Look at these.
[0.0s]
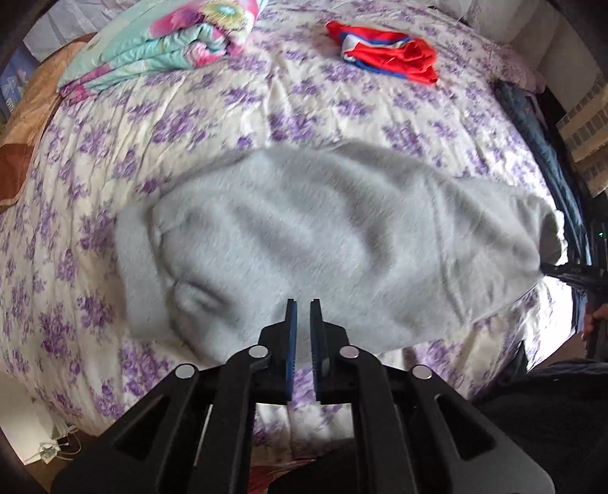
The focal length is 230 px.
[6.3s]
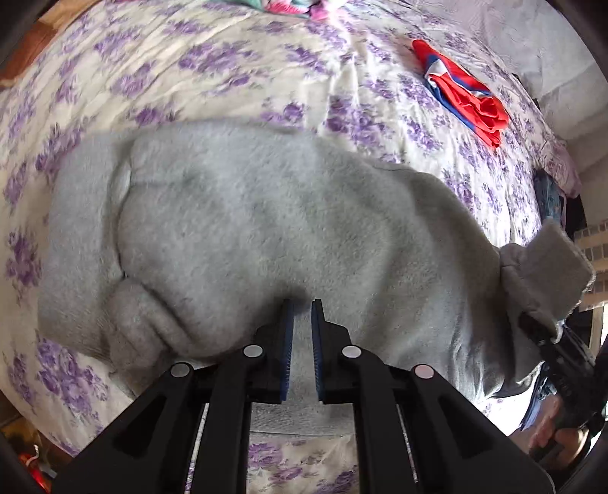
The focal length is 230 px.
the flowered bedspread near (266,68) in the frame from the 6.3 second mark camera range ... 16.5 centimeters
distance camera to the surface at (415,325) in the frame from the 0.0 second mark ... 20.5 centimeters
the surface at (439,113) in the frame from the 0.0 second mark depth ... 31.9 centimeters
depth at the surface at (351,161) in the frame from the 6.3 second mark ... 15.3 centimeters
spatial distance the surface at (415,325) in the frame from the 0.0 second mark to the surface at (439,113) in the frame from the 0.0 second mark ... 37.0 centimeters
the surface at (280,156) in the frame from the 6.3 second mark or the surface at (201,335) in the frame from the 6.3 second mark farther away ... the surface at (280,156) in the frame from the 6.3 second mark
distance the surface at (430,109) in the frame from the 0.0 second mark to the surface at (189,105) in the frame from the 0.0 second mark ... 40.0 centimeters
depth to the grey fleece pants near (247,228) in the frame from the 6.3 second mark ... 11.7 centimeters
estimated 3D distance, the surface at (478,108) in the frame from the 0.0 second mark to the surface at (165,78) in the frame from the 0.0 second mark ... 66.8 centimeters
